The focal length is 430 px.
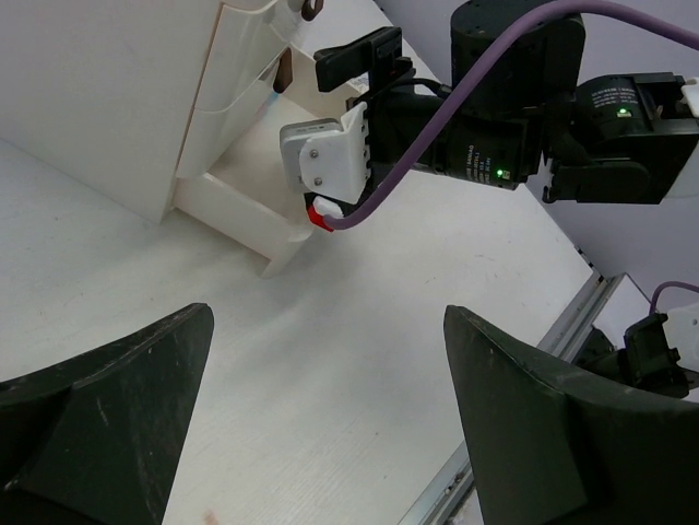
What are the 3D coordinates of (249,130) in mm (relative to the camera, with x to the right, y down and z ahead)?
(-108, -160, 505)

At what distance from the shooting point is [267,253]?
0.415 meters

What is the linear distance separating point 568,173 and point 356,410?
0.897 feet

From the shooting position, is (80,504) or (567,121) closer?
(80,504)

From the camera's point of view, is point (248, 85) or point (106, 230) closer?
point (248, 85)

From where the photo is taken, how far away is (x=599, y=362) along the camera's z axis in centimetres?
56.0

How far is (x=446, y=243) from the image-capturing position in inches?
22.95

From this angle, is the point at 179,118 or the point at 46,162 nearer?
the point at 179,118

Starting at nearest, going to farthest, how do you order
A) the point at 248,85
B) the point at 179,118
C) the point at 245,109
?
the point at 179,118
the point at 248,85
the point at 245,109

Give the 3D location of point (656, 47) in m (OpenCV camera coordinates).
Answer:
(0.457, -0.317, 0.615)

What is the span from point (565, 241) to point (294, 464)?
601 millimetres

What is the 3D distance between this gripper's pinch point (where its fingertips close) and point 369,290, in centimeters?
33.5

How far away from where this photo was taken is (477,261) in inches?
23.42

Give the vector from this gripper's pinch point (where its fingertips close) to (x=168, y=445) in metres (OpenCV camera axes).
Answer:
(-0.042, 0.032, -0.033)

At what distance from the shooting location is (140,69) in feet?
0.874

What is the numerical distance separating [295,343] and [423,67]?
60.1 centimetres

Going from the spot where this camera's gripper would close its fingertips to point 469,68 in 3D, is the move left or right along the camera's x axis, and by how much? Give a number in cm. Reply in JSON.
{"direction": "right", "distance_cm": 7.8}

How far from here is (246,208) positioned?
37.1 cm

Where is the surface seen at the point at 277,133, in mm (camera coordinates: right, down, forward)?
(-78, -162, 525)

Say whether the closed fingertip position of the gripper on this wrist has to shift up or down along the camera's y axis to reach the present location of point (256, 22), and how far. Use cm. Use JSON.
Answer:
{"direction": "up", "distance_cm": 15.6}

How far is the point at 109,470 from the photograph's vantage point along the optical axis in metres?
0.088

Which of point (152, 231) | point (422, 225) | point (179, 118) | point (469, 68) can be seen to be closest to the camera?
point (469, 68)

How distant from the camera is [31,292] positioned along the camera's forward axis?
12.82 inches

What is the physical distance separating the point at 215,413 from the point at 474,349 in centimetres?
28.8

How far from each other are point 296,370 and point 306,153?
20.9cm

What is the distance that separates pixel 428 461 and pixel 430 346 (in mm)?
123

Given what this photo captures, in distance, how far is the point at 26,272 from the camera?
1.085ft
